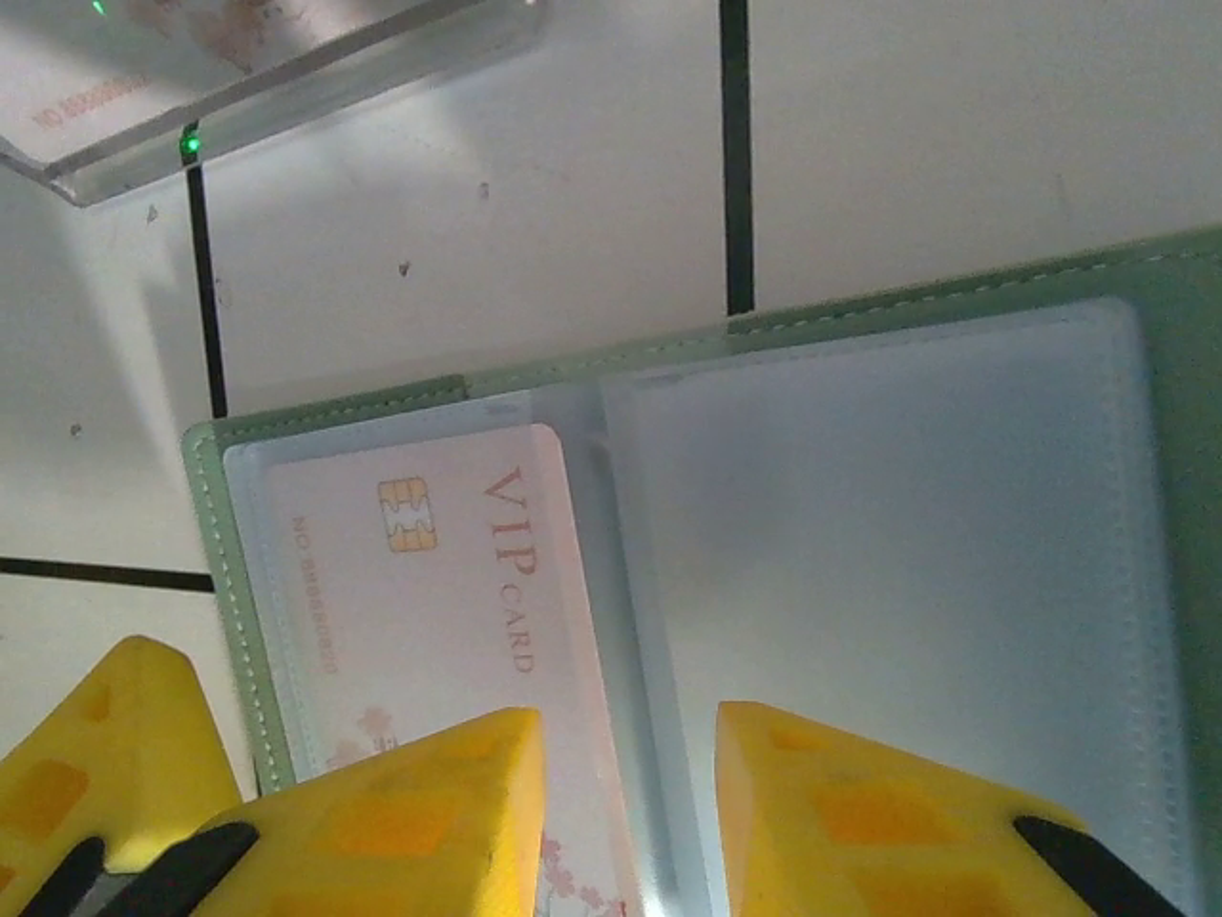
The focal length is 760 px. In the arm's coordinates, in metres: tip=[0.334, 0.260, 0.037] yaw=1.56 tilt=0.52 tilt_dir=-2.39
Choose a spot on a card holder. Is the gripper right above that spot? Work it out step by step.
Card holder: pixel (875, 514)
Where the gripper would land: (662, 702)
Error right in the image: about 0.028 m
Error up in the image: about 0.027 m
Image right, in the arm's axes = (cos(yaw), sin(yaw)) = (cos(1.56), sin(1.56)) = (0.011, 1.000)
Image up, in the arm's axes = (-sin(yaw), cos(yaw)) = (-1.000, 0.011)
Move = error right * image right + error up * image up = 0.028 * (0.011, 1.000) + 0.027 * (-1.000, 0.011) = (-0.027, 0.028) m
Goal = tip + move = (0.334, 0.260) + (-0.027, 0.028) = (0.307, 0.288) m
Distance to move = sqrt((-0.027)^2 + 0.028^2) = 0.039 m
Lined up (within 0.02 m)? 0.039 >= 0.02, so no
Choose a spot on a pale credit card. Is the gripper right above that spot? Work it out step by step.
Pale credit card: pixel (430, 600)
Where the gripper would land: (662, 702)
Error right in the image: about -0.038 m
Error up in the image: about 0.012 m
Image right, in the arm's axes = (cos(yaw), sin(yaw)) = (cos(1.56), sin(1.56)) = (0.011, 1.000)
Image up, in the arm's axes = (-sin(yaw), cos(yaw)) = (-1.000, 0.011)
Move = error right * image right + error up * image up = -0.038 * (0.011, 1.000) + 0.012 * (-1.000, 0.011) = (-0.012, -0.038) m
Goal = tip + move = (0.334, 0.260) + (-0.012, -0.038) = (0.322, 0.222) m
Distance to move = sqrt((-0.012)^2 + (-0.038)^2) = 0.040 m
Lined up (within 0.02 m)? 0.040 >= 0.02, so no
